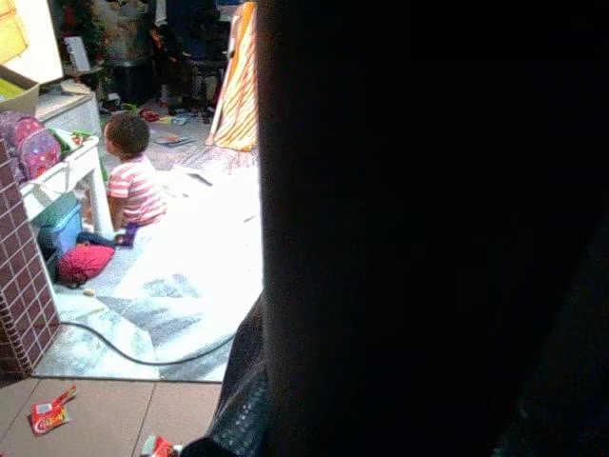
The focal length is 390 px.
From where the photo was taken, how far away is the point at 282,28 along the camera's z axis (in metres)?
0.065

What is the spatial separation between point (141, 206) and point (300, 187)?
1607 millimetres

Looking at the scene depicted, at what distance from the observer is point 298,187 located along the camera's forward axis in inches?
2.82

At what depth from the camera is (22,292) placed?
913 millimetres

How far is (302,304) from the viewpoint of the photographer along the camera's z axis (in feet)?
0.253

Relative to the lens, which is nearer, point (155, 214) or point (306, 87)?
point (306, 87)

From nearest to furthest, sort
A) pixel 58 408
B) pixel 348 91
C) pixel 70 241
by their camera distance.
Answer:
pixel 348 91 < pixel 58 408 < pixel 70 241

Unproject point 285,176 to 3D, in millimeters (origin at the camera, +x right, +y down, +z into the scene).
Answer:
(-3, -9, 74)

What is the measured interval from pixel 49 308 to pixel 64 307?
15.3 cm

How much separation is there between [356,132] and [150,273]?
1404 millimetres

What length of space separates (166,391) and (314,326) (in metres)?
1.029

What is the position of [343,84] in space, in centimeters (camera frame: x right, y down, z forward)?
(0.6, -2.2, 6.1)

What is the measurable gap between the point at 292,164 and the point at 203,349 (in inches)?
43.71

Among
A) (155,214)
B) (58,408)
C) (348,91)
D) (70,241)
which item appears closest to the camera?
(348,91)

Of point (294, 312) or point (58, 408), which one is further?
point (58, 408)

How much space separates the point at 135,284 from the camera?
4.245ft

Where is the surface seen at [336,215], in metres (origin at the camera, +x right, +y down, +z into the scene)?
(0.006, -0.001, 0.068)

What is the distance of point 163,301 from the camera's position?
123.4 cm

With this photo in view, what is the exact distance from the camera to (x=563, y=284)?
0.208 feet

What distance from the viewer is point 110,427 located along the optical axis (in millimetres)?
873

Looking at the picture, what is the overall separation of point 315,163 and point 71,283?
142.5 cm

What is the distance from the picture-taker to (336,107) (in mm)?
62

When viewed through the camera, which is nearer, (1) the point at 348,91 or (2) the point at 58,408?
(1) the point at 348,91
